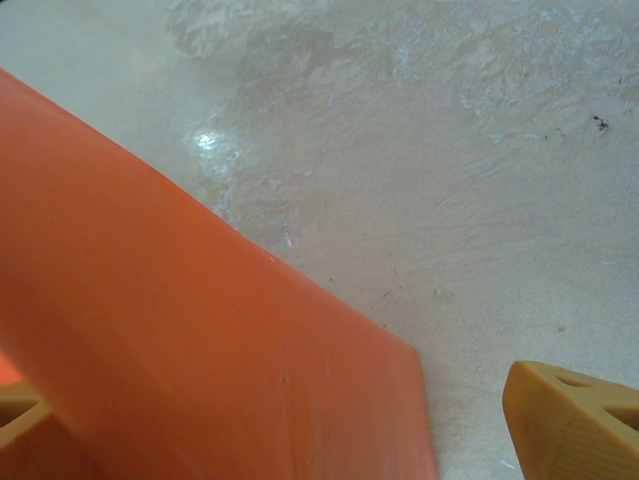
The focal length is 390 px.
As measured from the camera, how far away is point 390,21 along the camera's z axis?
26.1 centimetres

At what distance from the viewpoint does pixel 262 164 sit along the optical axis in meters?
0.277

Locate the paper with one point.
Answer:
(150, 330)

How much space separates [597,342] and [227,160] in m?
0.248

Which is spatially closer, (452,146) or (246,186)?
(452,146)

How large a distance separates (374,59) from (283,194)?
10.8 cm

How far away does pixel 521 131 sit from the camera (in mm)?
214

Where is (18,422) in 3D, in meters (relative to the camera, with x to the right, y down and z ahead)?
(-0.050, 0.031, 0.065)

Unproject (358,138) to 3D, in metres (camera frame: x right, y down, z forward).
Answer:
(0.027, -0.063, 0.251)

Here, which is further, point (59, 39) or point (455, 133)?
point (59, 39)

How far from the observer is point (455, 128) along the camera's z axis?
0.228m

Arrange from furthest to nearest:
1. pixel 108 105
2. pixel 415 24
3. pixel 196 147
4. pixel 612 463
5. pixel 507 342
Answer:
1. pixel 108 105
2. pixel 196 147
3. pixel 415 24
4. pixel 507 342
5. pixel 612 463

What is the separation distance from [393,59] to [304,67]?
0.066 metres

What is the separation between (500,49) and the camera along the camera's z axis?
0.228 metres

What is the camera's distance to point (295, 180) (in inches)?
10.38

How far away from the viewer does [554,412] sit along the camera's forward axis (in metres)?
0.076

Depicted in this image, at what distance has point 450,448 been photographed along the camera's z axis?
194mm

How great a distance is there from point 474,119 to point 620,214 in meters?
0.088
